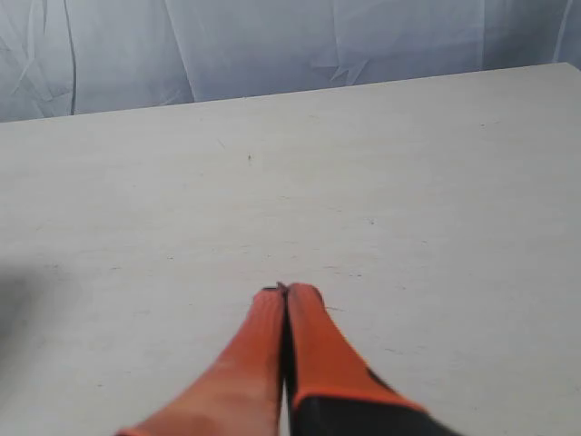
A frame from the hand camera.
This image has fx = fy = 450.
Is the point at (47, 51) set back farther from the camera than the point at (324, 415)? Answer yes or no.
Yes.
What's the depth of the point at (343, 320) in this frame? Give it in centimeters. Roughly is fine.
32
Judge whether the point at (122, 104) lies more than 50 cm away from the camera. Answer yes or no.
Yes.
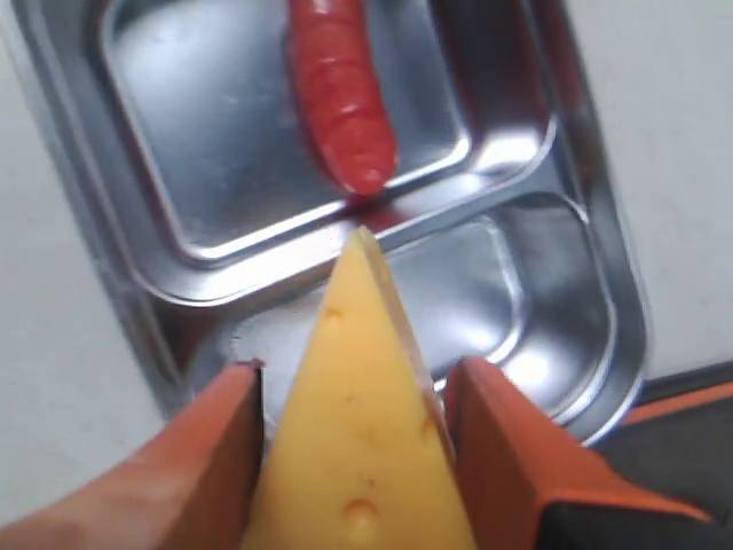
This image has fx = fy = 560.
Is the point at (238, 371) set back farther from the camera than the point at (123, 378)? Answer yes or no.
No.
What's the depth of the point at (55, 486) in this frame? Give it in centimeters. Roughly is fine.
21
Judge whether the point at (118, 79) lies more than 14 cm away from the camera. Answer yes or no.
Yes.
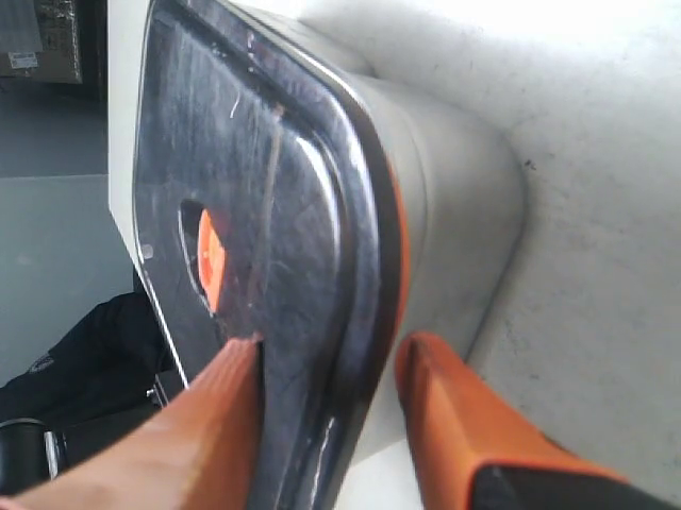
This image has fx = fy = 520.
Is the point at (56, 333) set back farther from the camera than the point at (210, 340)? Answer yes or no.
Yes.
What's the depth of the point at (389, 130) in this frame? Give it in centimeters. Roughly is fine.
13
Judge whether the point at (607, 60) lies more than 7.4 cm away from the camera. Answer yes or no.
Yes.
